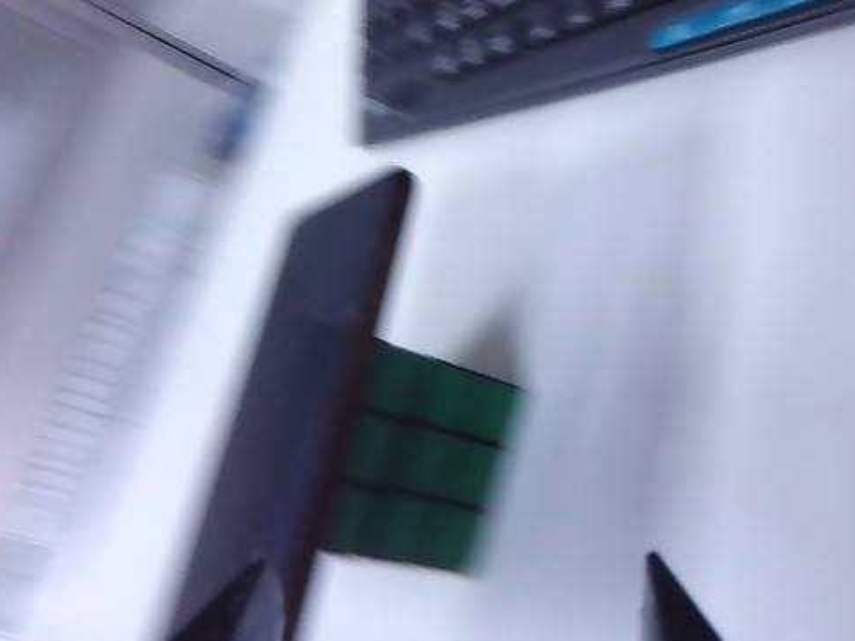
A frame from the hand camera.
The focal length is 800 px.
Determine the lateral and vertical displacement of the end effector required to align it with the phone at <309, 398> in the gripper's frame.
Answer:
0.055 meters to the left, 0.064 meters down
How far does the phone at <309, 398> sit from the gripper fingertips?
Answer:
0.130 meters
